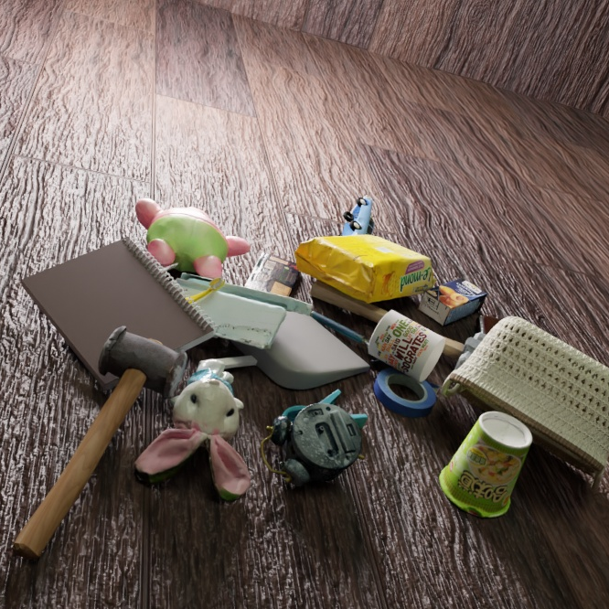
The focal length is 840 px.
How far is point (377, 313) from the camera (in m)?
1.33
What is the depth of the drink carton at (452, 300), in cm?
149.3
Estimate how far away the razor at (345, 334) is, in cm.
130.3
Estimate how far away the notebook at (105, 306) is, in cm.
111.4
